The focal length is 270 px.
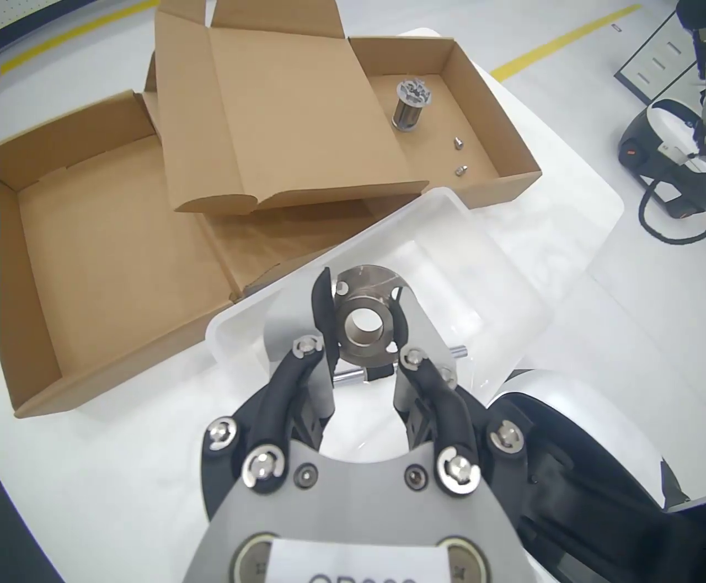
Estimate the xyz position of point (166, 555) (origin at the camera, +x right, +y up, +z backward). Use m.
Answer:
(-0.195, -0.278, -0.253)

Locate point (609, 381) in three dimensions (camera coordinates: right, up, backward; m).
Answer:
(0.976, -0.332, -0.923)

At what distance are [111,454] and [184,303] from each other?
17.9cm

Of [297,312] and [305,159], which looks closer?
[297,312]

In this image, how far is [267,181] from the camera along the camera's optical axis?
0.276 metres

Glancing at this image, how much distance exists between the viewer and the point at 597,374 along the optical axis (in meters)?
0.925

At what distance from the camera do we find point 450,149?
0.444 meters

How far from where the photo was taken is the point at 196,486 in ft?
0.880

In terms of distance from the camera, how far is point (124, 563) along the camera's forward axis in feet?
0.784

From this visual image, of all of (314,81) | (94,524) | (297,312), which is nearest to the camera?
(297,312)

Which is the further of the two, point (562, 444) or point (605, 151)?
point (605, 151)

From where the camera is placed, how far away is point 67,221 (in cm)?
31.1

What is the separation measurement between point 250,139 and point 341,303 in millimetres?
257

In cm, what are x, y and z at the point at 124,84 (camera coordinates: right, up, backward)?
(-97.1, 89.7, -103.4)

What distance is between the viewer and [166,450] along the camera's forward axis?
27.3cm

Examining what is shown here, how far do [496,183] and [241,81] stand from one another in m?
0.347

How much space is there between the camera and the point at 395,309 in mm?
120

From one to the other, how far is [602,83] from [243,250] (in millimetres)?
2855

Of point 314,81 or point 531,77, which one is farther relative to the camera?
point 531,77

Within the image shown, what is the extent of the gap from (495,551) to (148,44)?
1891mm

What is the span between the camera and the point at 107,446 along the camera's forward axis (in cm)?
26.6

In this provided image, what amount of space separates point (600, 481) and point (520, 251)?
61.3 cm

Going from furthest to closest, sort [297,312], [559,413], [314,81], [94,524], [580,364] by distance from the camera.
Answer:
[580,364] > [559,413] > [314,81] > [94,524] > [297,312]
